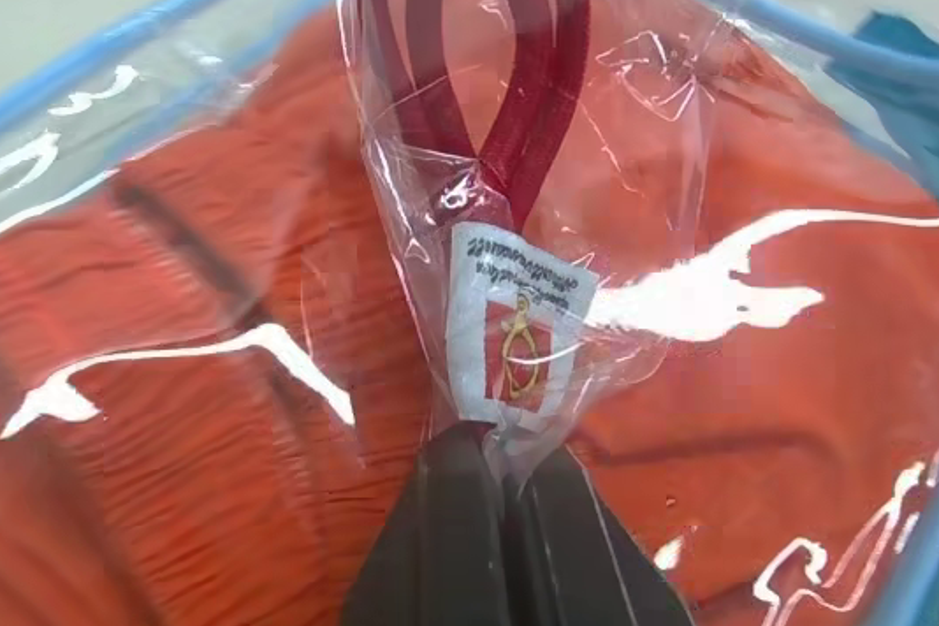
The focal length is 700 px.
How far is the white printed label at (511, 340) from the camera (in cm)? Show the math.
Physical size ~ 2.3 cm
Endpoints: (498, 422), (527, 245)
Apparent size = sqrt((527 - 498)**2 + (422 - 245)**2) = 179 px
Depth = focal length * physical size / apparent size = 700 * 2.3 / 179 = 9.0 cm
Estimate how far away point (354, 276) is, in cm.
11.2
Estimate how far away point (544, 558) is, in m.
0.07
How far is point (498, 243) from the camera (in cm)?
8.7
